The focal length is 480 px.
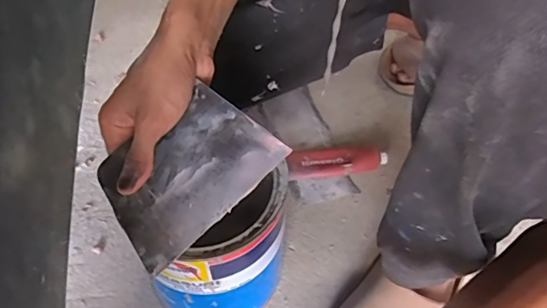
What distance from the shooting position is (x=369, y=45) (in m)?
0.703

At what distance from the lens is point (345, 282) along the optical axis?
60.2 cm

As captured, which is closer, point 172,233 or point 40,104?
point 40,104

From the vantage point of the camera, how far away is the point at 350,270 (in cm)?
61.2

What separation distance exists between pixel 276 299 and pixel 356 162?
22.2cm

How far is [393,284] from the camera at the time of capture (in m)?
0.505

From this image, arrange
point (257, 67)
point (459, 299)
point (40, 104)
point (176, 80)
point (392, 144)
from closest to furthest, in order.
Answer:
point (40, 104) → point (459, 299) → point (176, 80) → point (257, 67) → point (392, 144)

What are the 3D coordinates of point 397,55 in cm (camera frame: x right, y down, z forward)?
(20.8, -16.5, 80.0)

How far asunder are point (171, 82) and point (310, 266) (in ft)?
1.147

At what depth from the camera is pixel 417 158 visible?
0.880ft

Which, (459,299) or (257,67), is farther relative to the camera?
(257,67)

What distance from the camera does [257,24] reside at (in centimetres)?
53.8

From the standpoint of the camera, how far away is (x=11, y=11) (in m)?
0.175

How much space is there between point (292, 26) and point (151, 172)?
25.8cm

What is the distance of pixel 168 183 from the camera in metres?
0.378

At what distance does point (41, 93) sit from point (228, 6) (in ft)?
0.805

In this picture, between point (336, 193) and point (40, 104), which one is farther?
point (336, 193)

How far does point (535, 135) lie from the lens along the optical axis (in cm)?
20.8

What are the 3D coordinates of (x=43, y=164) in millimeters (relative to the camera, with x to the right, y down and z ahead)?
(-93, 4, 192)

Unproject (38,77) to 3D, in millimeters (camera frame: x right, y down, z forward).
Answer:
(-94, -30, 190)

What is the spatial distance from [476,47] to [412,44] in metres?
0.639

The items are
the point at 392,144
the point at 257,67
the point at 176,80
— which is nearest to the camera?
the point at 176,80

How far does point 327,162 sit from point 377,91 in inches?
7.02
